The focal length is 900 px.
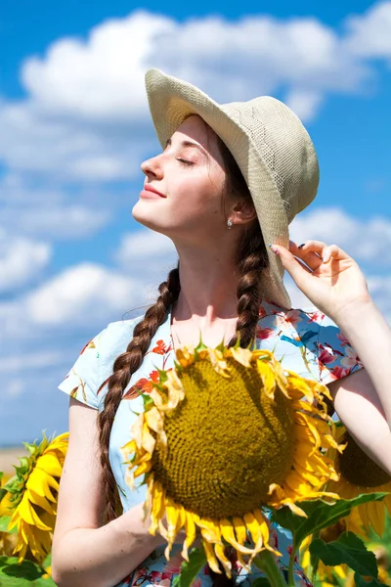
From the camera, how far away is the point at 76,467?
9.97ft

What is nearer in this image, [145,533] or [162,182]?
[145,533]

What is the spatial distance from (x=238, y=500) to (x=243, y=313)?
1145 mm

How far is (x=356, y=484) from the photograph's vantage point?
3.23m

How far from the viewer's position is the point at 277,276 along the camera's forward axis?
3102mm

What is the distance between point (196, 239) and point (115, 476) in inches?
32.8

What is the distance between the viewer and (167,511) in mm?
1941

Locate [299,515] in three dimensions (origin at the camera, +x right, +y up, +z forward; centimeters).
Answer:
(23, -48, 195)

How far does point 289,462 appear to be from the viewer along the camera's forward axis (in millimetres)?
2049

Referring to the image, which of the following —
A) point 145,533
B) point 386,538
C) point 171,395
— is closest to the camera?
point 171,395

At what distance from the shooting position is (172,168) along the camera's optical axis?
3.02 m

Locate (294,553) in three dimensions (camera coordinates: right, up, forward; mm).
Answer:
(223, -583, 2025)

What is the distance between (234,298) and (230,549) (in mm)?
1098

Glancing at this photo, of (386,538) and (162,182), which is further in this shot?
(386,538)

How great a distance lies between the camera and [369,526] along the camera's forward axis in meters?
3.74

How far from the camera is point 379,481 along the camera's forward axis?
10.5 feet

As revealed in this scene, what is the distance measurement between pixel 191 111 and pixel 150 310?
0.75 metres

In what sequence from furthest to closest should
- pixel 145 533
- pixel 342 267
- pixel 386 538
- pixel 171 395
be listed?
pixel 386 538 > pixel 342 267 > pixel 145 533 > pixel 171 395

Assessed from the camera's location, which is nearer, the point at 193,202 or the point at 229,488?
the point at 229,488

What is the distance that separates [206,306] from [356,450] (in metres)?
0.71

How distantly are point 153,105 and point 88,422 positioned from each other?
1256 millimetres

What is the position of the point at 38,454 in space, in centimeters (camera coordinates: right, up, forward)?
(-61, -63, 353)

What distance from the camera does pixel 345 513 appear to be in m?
1.97
